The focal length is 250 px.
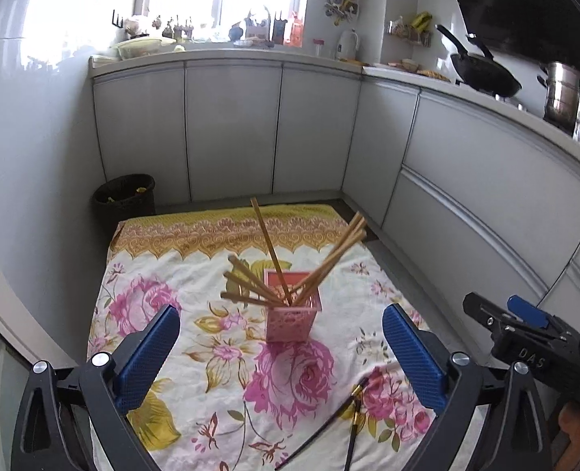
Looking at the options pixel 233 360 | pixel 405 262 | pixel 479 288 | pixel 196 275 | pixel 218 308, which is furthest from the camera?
pixel 405 262

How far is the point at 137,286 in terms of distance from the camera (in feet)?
1.363

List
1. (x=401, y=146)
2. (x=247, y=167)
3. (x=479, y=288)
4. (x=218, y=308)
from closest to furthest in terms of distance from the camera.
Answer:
(x=218, y=308), (x=479, y=288), (x=401, y=146), (x=247, y=167)

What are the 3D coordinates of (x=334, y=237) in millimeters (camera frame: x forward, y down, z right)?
(622, 4, 110)

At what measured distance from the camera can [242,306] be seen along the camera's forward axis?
0.434 meters

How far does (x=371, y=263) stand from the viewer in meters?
0.565

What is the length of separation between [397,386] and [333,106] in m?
1.133

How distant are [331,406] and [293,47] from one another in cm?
175.2

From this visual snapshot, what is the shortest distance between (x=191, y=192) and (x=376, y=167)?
2.819ft

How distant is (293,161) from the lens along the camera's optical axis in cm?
118.7

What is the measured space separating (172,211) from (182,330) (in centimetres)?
88.8

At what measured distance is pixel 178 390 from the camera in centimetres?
28.8

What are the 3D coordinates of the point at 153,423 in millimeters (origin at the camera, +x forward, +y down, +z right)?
(233, 258, -185)

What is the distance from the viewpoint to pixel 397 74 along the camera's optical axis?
783 millimetres

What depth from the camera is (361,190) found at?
122.0 cm

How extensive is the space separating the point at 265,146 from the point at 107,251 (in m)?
0.842

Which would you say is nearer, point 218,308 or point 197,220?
point 218,308

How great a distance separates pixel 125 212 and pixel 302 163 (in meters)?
0.843

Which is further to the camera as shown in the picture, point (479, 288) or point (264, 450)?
point (479, 288)

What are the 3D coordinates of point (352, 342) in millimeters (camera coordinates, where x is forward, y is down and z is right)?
(395, 183, 108)

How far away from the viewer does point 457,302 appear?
720mm

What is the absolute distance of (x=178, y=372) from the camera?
311 millimetres

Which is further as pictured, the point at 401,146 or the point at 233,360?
the point at 401,146
